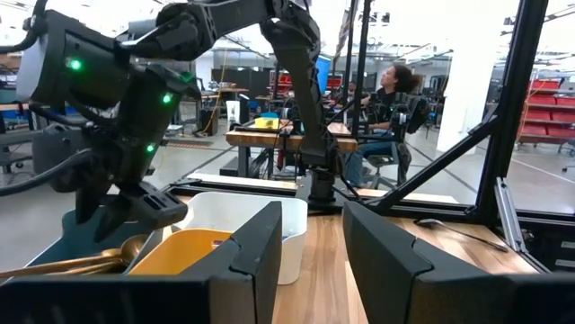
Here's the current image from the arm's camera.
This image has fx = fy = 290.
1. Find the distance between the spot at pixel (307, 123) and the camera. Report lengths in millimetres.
The camera is 599 mm from the spot at pixel (307, 123).
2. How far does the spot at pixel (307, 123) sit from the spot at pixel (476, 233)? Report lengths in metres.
Looks like 0.422 m.
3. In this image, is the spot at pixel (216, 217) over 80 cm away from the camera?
no
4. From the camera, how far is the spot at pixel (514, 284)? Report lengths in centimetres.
Close to 3.7 cm.
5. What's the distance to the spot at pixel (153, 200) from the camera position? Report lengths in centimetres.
Depth: 31.6 cm.
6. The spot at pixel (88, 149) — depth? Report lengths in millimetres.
Approximately 277 mm.
